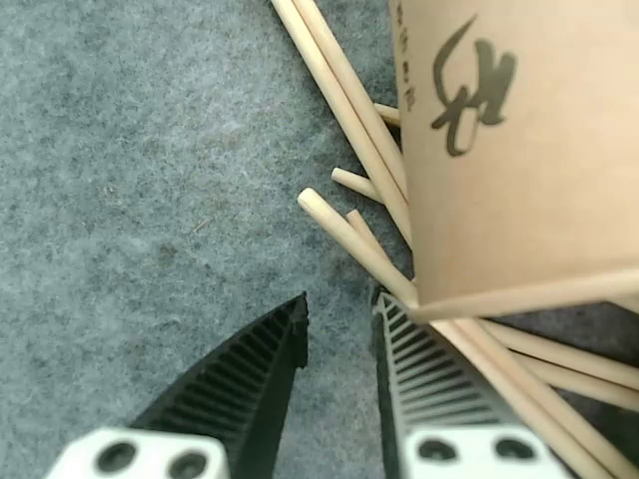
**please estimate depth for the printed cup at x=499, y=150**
0.067 m

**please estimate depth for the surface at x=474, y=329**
0.118 m

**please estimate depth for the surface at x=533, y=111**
0.063 m

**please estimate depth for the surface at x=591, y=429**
0.113 m

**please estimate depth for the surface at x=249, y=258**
0.139 m

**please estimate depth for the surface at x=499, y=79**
0.067 m

